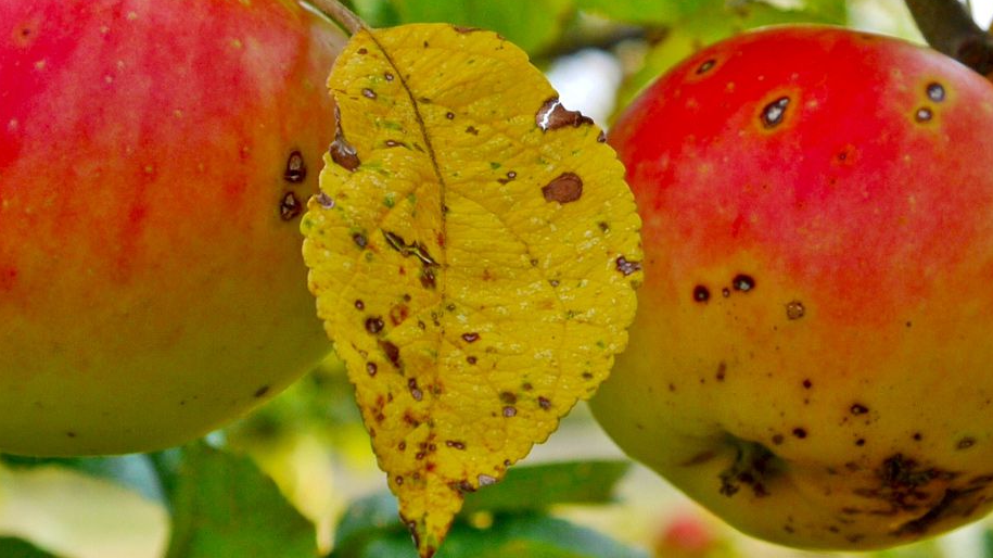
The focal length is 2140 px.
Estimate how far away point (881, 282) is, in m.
0.264
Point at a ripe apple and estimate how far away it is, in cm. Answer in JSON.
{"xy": [61, 185], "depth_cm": 24.8}
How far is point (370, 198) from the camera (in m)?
0.239
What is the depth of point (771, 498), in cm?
28.6
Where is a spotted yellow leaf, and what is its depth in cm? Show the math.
Position in the image: (465, 256)
Opposite edges: (431, 554), (453, 27)
Size in the image = sqrt((453 - 431)^2 + (554 - 27)^2) = 527 px
Physical size: about 5.9 cm
Distance from the camera = focal length * physical size / size in the image = 2140 * 5.9 / 527 = 24.0 cm
